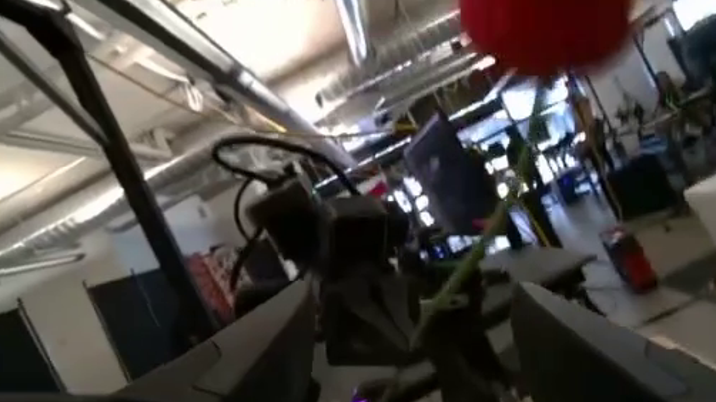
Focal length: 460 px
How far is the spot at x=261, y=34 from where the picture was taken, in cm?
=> 374.8 cm
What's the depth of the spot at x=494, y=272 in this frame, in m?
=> 1.379 m
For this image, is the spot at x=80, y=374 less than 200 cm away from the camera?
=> no
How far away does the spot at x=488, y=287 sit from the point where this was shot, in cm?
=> 130.5 cm
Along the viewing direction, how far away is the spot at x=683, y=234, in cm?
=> 369.8 cm
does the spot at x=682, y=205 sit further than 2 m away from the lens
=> yes
